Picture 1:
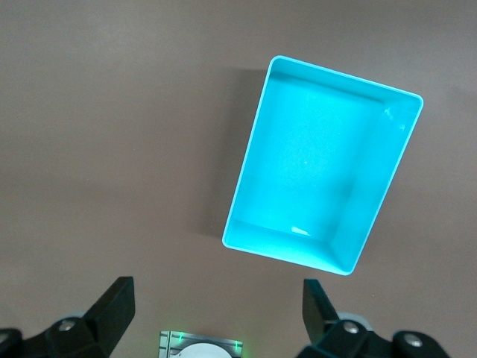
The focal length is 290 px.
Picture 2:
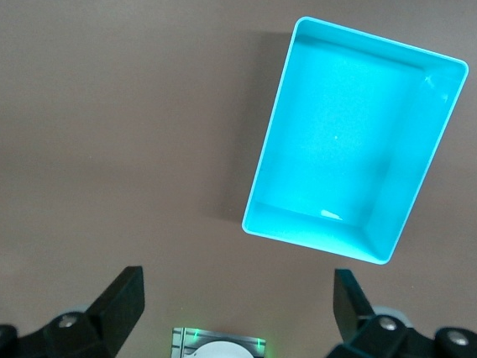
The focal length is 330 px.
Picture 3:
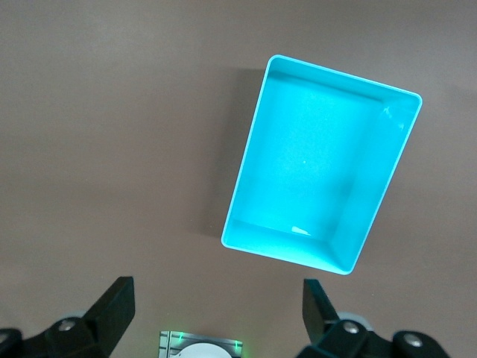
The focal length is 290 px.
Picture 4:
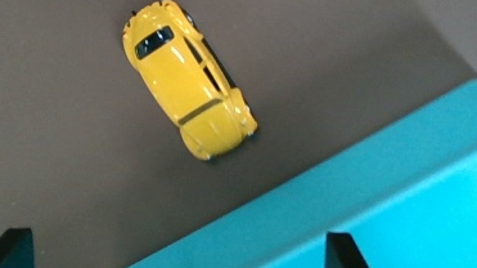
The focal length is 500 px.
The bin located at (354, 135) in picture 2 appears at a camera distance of 55cm.
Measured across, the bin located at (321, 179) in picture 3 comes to 25cm.
